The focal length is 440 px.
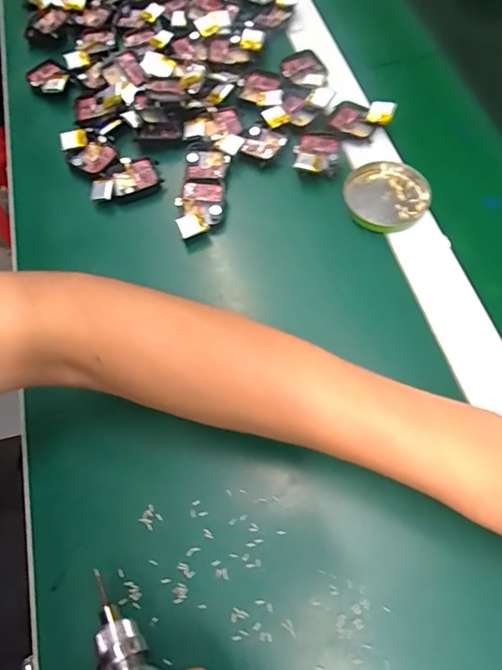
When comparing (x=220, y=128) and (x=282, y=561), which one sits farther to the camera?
(x=220, y=128)

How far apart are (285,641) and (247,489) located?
0.275 ft

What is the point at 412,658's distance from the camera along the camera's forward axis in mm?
240

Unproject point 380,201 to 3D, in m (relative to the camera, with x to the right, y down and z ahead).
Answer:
(0.105, -0.109, 0.357)

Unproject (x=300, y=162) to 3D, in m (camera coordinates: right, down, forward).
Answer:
(0.040, -0.141, 0.360)

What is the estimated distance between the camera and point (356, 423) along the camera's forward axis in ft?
0.676

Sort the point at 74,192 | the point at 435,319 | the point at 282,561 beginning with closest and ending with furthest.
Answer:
the point at 282,561, the point at 435,319, the point at 74,192

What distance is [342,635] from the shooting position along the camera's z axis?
0.245 m

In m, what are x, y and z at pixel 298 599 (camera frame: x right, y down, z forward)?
(0.028, 0.152, 0.254)

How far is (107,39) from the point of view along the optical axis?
1.477ft

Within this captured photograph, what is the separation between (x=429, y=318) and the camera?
31.5cm

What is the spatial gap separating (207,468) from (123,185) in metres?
0.247

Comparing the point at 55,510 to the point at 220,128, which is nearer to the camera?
the point at 55,510

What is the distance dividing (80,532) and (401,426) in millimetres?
211

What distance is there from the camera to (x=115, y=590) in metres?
0.264

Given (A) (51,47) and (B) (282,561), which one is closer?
(B) (282,561)

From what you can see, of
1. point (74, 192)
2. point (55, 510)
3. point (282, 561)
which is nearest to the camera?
point (282, 561)

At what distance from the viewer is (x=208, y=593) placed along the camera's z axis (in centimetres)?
25.9

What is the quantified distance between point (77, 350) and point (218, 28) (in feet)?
1.234

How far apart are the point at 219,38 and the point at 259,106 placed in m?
0.093

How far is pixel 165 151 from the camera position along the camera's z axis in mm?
393

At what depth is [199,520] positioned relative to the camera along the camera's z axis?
27.5 cm

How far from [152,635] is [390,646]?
134 millimetres
